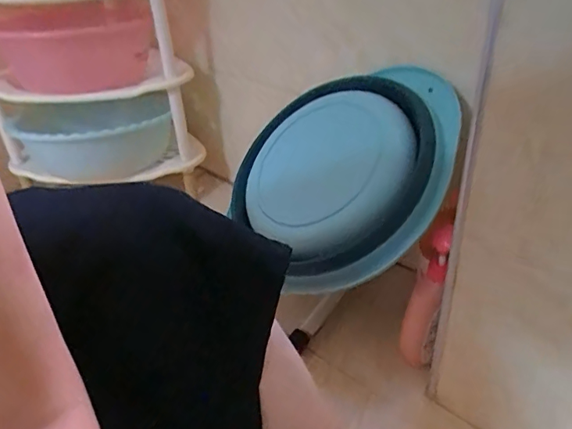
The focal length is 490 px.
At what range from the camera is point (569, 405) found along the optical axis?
0.54 meters

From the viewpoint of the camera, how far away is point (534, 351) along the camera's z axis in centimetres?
54.8

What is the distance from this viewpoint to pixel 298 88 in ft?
3.31

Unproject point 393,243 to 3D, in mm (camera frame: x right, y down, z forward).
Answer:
(138, 38, 634)

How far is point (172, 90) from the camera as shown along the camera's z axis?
40.72 inches

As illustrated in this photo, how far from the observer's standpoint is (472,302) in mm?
590

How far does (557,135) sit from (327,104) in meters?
0.45

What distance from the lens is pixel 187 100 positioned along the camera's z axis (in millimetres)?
1151

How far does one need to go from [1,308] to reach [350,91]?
612 millimetres

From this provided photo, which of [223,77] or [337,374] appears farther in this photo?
[223,77]

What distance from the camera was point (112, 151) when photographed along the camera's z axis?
1.15m

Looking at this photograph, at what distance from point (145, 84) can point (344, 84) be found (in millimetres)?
506

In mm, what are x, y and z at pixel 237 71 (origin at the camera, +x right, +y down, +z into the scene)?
(-104, -303, 1052)

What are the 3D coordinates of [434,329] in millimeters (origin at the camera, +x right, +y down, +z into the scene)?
(198, 153, 663)

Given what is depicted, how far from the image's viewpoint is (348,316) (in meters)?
0.98

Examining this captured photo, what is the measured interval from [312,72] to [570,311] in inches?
24.02

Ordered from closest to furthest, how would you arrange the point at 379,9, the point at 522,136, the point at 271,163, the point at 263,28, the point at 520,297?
the point at 522,136
the point at 520,297
the point at 379,9
the point at 271,163
the point at 263,28

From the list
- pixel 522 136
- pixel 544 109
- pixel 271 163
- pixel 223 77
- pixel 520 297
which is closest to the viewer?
pixel 544 109

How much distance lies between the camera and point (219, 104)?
3.619 ft

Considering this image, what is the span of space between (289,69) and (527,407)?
2.296ft

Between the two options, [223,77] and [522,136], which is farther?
[223,77]

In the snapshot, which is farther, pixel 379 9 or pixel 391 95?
pixel 391 95

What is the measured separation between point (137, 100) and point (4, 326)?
3.003ft
